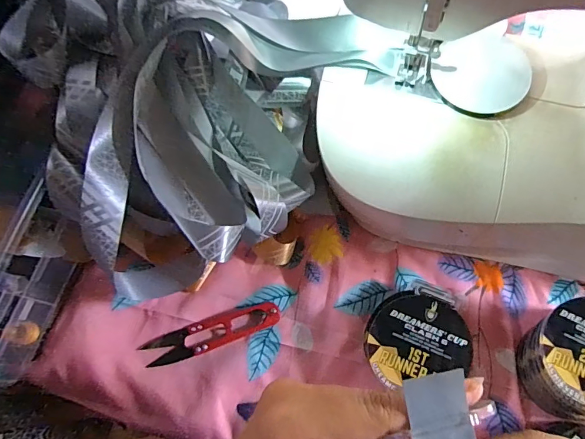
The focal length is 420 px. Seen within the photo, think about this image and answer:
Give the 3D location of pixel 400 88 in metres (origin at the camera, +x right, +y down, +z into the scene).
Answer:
(0.083, -0.098, 0.320)

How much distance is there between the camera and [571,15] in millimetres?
417

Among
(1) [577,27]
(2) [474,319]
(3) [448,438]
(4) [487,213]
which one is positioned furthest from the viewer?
(1) [577,27]

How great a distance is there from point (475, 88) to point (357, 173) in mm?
112

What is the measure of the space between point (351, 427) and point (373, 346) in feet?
0.442

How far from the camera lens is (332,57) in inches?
13.20

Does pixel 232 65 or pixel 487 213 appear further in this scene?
pixel 232 65

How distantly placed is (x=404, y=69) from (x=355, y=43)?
45 mm

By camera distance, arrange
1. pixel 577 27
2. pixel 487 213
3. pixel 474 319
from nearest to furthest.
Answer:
1. pixel 487 213
2. pixel 474 319
3. pixel 577 27

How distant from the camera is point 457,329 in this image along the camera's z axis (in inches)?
11.43

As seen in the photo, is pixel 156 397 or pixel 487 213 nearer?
pixel 487 213

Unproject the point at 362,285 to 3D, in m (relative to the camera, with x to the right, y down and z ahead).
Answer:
(0.057, 0.054, 0.332)

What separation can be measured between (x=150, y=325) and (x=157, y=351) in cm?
2.1

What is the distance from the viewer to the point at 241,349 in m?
0.327

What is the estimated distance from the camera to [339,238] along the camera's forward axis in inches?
13.44

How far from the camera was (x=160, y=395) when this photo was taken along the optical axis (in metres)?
0.319

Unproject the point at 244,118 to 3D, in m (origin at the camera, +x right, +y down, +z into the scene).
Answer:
(-0.034, -0.076, 0.340)

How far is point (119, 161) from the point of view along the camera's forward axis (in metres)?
0.298

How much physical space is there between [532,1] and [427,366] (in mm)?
227

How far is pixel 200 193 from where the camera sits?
12.40 inches

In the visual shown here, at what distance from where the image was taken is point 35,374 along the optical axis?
0.332 meters

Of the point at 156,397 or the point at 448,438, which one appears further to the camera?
the point at 156,397

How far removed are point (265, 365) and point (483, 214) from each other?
0.197m
